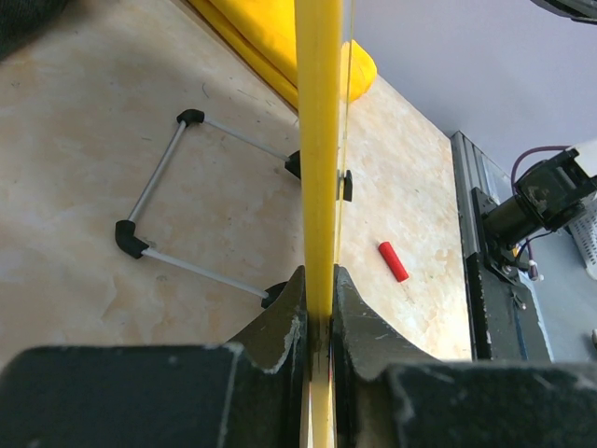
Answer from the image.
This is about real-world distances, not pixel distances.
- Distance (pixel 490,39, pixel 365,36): 23.3 cm
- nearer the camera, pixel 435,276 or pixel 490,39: pixel 435,276
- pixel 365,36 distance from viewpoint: 77.8 cm
